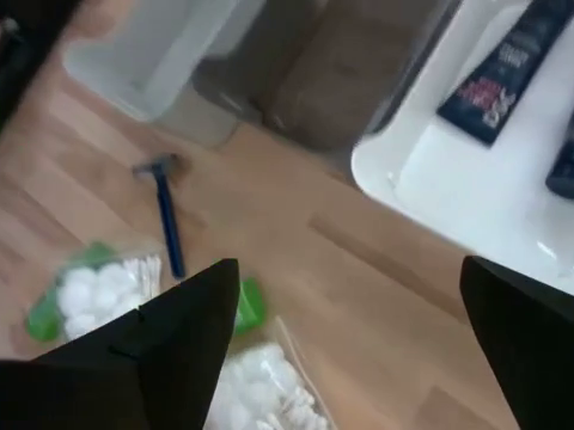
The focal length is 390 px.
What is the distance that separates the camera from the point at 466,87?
0.259 metres

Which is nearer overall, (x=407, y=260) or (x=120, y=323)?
(x=120, y=323)

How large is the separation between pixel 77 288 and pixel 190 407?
31.7cm

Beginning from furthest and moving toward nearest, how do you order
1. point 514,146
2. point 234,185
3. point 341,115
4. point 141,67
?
point 141,67
point 234,185
point 341,115
point 514,146

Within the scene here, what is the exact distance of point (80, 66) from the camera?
35.5cm

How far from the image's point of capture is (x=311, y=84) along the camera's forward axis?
1.086ft

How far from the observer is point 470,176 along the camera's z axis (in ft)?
0.845

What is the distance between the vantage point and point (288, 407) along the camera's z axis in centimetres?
26.0

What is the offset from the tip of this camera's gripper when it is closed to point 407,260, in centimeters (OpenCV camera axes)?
(6.4, 1.4, 16.1)

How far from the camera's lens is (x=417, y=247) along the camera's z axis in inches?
10.52

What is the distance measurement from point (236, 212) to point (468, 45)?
0.219 m

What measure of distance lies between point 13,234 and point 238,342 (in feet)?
1.006

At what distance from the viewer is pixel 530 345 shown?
0.242 feet

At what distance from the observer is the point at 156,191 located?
37.9 cm

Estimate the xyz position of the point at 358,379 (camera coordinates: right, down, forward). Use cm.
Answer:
(4.9, 11.3, 26.6)

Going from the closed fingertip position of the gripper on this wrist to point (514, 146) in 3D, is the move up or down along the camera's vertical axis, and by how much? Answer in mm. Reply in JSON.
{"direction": "up", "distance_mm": 65}

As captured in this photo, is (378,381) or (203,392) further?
(378,381)

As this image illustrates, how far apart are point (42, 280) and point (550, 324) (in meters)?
0.460

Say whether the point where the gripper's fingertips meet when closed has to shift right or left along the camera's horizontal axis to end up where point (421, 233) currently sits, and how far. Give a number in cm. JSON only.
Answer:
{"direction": "right", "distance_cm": 7.4}

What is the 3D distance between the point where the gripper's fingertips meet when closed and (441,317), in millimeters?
173

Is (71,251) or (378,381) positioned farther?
(71,251)

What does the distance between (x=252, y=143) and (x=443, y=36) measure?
176 mm

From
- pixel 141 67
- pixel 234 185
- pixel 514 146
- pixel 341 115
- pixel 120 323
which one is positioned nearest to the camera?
pixel 120 323

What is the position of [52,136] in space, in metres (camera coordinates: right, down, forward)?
(-0.263, -0.088, 0.463)

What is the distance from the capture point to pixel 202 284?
8.9 centimetres

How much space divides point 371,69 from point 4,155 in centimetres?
44.3

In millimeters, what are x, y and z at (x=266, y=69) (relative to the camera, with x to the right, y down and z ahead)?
(-17, -123, 333)
